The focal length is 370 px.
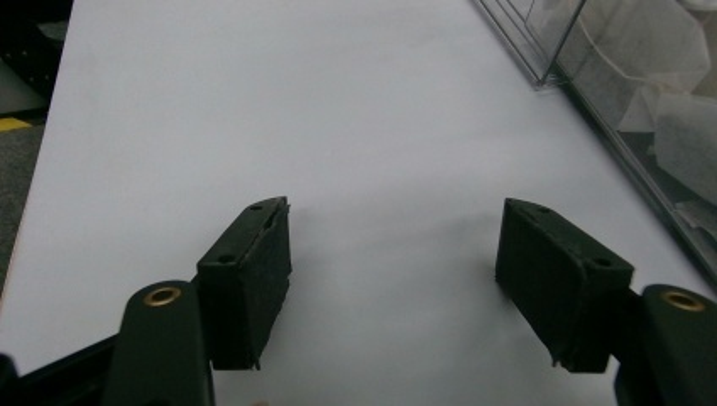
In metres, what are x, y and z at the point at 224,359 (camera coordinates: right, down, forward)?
(-0.025, 0.029, 0.068)

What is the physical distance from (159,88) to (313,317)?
117 mm

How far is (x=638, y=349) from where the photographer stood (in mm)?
57

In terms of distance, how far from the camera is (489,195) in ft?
0.401

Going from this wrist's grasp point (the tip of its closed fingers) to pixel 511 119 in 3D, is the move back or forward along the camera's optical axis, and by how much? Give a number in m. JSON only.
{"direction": "forward", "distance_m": 0.025}

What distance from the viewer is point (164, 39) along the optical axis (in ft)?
0.551

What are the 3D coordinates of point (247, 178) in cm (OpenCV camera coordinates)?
(-3.9, -0.9, 12.8)

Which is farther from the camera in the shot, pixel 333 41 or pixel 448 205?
pixel 333 41

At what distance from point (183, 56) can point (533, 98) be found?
0.149 metres

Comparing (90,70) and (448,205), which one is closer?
(448,205)

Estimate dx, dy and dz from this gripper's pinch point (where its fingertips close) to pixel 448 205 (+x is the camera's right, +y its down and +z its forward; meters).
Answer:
(0.020, -0.007, 0.007)

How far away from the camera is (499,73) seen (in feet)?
0.496

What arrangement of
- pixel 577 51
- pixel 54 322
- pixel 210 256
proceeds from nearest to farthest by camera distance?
1. pixel 210 256
2. pixel 54 322
3. pixel 577 51

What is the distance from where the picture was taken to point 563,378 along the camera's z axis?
9.1cm

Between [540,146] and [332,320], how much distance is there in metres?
0.095

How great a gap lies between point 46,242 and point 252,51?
0.106 m

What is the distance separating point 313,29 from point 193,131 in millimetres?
73

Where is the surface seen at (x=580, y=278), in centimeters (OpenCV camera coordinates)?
(3.9, 1.3, 6.4)

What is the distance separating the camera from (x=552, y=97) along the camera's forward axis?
0.472 feet

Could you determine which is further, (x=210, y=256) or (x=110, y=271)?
(x=110, y=271)

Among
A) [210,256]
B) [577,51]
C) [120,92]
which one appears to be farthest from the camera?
[120,92]

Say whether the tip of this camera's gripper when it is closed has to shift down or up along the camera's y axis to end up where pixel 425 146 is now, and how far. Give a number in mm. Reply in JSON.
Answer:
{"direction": "up", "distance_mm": 28}

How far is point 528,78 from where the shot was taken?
148 mm

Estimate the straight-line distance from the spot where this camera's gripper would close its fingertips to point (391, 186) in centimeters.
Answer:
1.7

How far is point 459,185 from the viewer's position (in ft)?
0.409

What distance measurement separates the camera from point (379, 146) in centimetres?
13.4

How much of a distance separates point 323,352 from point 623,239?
0.097m
